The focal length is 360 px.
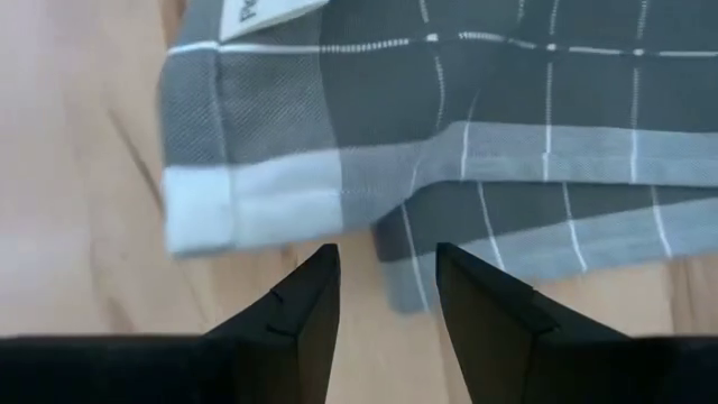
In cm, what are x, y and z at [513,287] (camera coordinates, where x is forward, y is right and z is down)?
(7.6, 3.3, 1.8)

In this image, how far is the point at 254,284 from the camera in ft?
0.474

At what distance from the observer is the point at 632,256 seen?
147 mm

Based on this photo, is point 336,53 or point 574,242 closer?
point 336,53

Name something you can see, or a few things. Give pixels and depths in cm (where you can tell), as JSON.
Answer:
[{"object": "white label", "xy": [252, 14]}, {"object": "light hem", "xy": [258, 208], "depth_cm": 10.2}]

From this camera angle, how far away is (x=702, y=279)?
0.150 metres

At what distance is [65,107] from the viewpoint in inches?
5.52

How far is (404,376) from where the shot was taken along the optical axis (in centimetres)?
14.8

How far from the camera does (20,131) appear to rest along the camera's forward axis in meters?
0.140

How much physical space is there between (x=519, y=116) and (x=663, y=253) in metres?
0.083

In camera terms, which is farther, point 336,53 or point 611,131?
point 611,131

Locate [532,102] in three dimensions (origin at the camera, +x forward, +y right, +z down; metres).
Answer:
(0.141, 0.068, -0.039)

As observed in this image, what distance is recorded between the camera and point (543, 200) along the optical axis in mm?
144

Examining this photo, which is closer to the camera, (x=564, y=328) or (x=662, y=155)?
(x=564, y=328)

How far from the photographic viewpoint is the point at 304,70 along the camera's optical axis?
10.4cm

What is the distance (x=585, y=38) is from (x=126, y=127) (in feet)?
0.602

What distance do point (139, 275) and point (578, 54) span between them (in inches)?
7.64

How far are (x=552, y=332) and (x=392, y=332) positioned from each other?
0.096 m
